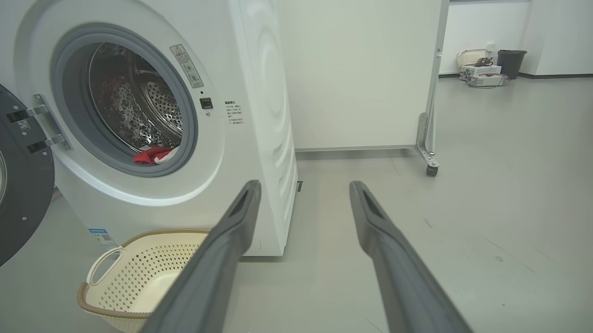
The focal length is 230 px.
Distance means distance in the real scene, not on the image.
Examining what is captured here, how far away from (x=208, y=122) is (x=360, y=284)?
55.7cm

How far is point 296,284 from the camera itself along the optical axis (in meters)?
0.629

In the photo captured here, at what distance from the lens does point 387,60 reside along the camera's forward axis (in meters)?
0.947

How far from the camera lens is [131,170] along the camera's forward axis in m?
0.579

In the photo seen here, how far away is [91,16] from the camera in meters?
0.407

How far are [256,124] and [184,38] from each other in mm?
196

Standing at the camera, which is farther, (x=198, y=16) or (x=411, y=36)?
(x=411, y=36)

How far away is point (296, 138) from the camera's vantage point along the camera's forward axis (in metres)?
1.175

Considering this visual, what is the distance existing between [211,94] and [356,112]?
0.783 metres

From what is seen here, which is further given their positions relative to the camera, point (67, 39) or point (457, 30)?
point (457, 30)

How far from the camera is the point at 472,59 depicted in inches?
109.40

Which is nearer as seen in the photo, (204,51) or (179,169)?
(204,51)

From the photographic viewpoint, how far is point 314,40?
938 millimetres

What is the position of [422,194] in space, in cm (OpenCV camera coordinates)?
(51.5, 4.9, 90.8)

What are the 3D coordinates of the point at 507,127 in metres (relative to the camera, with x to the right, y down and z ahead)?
(1.337, -0.345, 1.374)

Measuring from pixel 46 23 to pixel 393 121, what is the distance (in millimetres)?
1166

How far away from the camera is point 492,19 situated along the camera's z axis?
2.543 meters

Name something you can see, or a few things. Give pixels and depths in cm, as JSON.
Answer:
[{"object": "dark bin", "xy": [511, 63], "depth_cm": 251.6}, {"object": "white panel", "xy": [362, 73], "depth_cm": 98.4}, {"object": "castor", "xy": [432, 169], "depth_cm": 98.9}]
